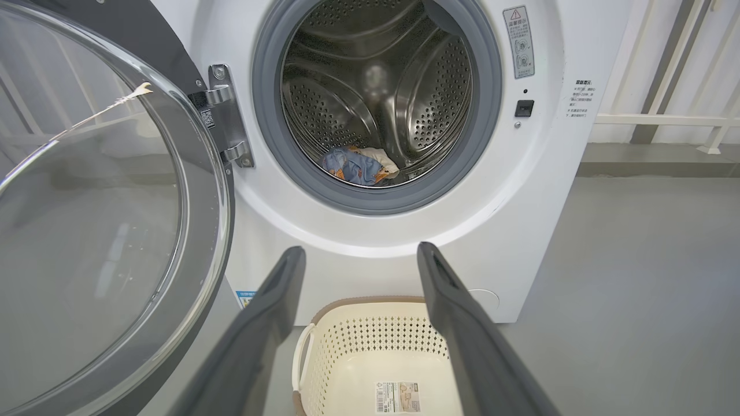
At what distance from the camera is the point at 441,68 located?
2.044ft

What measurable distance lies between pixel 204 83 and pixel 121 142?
12.0 cm

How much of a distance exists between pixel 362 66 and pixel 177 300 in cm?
56.5

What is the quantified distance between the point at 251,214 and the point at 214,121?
6.00 inches

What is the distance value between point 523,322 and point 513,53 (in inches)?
20.62

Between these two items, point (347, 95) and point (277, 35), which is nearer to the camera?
point (277, 35)

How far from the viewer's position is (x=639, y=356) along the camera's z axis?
1.644 feet

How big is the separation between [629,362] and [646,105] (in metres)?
1.230

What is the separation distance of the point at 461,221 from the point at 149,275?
1.326 feet

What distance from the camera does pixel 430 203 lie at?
0.438 m

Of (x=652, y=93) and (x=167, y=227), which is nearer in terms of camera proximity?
(x=167, y=227)

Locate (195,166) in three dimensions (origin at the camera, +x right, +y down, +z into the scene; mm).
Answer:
(-159, -33, 256)

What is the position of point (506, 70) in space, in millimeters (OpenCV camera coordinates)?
(167, -159, 333)

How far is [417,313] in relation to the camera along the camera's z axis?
0.500m

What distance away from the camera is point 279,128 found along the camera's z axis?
0.374 meters

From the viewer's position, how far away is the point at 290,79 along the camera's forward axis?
0.627 m

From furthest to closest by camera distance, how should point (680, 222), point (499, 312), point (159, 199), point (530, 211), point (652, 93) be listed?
point (652, 93), point (680, 222), point (499, 312), point (530, 211), point (159, 199)

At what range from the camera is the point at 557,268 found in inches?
28.02

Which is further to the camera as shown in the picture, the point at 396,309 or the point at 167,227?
the point at 396,309

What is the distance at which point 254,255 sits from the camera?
1.551 ft

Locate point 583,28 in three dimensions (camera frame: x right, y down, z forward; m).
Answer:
(0.235, -0.190, 0.292)

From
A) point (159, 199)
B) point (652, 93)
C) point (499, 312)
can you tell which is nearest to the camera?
point (159, 199)

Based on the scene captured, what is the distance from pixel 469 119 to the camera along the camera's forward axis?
1.252 feet
